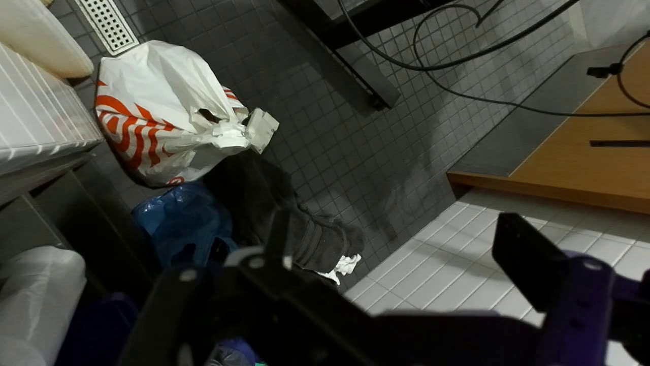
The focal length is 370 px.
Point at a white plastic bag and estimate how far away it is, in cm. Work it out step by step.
Location: (170, 115)
Opposite edges: (129, 167), (211, 70)
Size in the image = √((211 - 129)² + (167 - 70)²) = 127 px
Actual size ≈ 29.4 cm
Distance from the camera = focal length × actual size / size in the image = 370 × 29.4 / 127 = 85.7 cm
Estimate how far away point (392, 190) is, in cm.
141.9
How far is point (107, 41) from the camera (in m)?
0.876
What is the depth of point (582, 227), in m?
1.178
